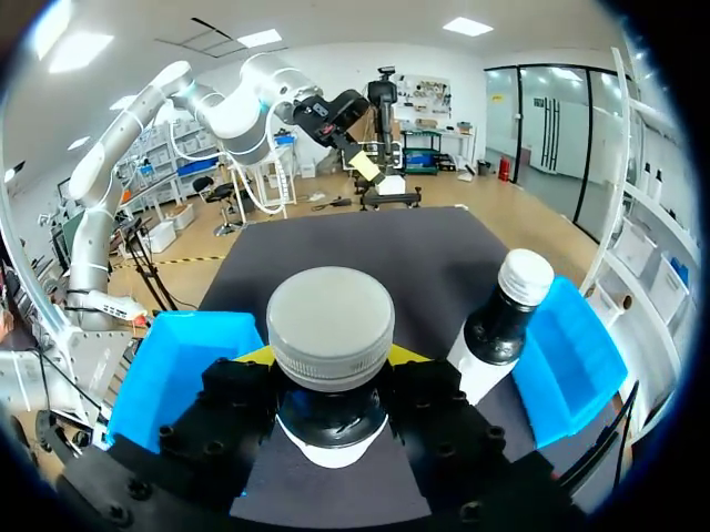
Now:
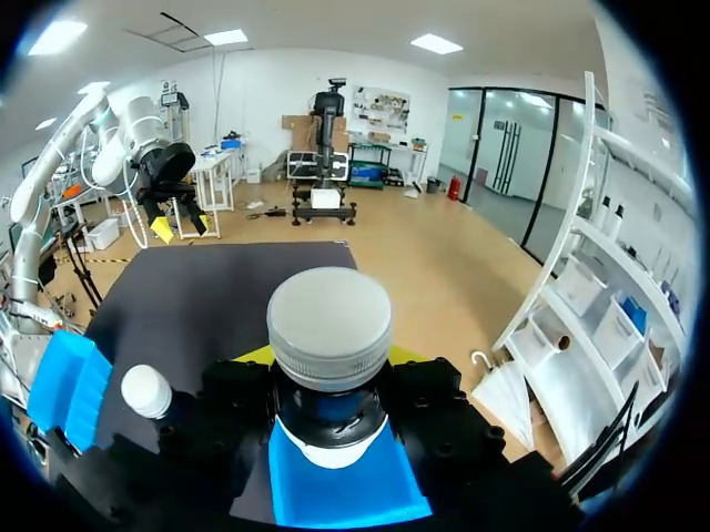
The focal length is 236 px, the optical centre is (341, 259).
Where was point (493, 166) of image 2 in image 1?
[538, 144]
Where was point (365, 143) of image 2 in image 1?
[415, 130]
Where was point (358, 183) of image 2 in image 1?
[413, 170]
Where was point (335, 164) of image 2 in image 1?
[393, 151]
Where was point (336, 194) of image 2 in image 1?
[401, 180]
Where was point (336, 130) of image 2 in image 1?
[391, 117]
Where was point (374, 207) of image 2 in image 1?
[431, 192]
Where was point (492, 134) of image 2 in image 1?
[533, 112]
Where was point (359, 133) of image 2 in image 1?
[407, 121]
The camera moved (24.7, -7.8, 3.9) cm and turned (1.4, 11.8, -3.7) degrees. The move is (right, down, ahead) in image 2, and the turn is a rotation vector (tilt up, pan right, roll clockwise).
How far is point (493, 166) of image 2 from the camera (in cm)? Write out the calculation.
In image 1: (538, 144)
Lens distortion: too large to triangulate
Estimated depth ~ 299.9 cm
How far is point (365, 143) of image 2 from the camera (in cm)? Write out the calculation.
In image 1: (415, 130)
Lens distortion: too large to triangulate
Estimated depth ~ 368.7 cm
